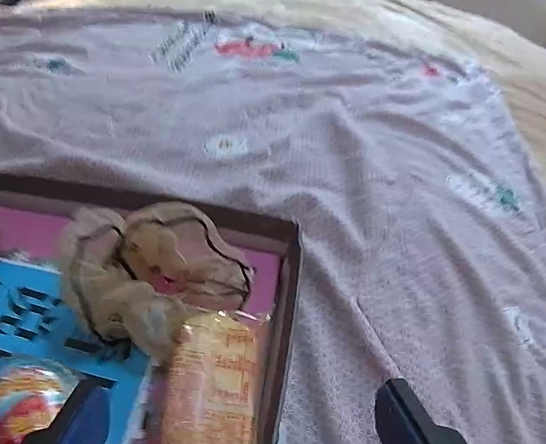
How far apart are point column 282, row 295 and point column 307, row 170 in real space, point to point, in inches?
5.3 in
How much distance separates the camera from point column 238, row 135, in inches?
14.9 in
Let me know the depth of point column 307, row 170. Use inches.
13.9 in
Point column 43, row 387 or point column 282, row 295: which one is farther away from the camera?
Point column 282, row 295
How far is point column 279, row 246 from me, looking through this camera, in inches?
10.8 in
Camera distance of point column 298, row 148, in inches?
14.7 in
